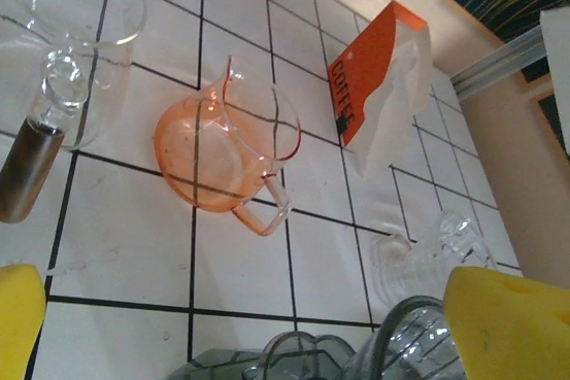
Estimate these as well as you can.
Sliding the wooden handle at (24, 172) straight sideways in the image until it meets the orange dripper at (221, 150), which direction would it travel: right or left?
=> right
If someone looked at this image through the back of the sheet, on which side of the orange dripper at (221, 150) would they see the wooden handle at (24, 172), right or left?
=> right
